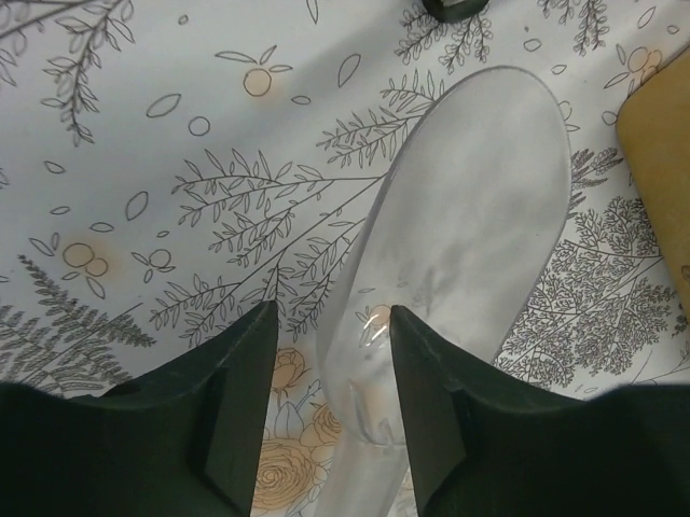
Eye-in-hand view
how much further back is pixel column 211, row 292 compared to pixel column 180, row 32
0.031 m.
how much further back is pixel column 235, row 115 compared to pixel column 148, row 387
0.055 m.
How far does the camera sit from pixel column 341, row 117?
0.140 m.
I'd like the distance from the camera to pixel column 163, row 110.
0.125 m.
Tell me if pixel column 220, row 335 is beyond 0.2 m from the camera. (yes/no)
No.
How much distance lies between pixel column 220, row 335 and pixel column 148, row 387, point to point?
0.034 m.
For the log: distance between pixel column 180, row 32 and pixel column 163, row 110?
0.022 m.
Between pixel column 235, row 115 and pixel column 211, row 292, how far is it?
0.061 m.
